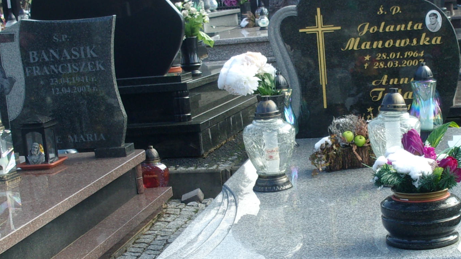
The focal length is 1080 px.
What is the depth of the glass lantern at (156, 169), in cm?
624.5
